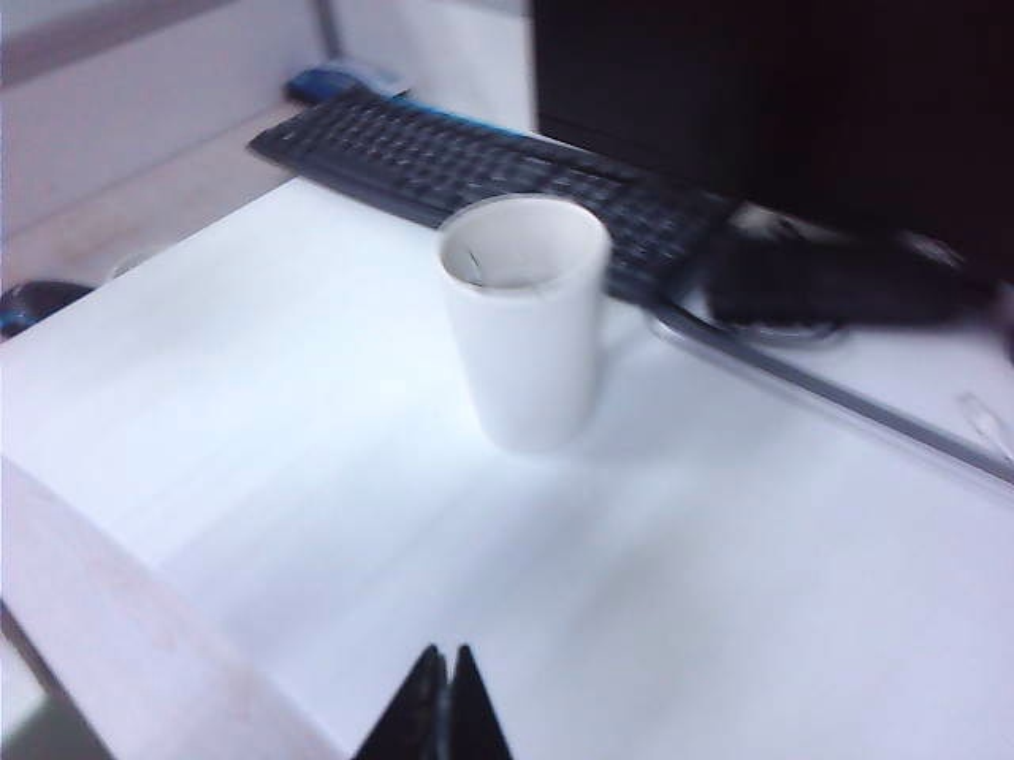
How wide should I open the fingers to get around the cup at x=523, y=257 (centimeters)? about 7.1 centimeters
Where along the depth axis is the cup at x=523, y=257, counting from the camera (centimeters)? about 38.8 centimeters
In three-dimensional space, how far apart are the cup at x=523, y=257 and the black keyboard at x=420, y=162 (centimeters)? about 26.8 centimeters
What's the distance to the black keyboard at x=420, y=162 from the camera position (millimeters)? about 613 millimeters
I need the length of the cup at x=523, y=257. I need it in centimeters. about 13.8 centimeters
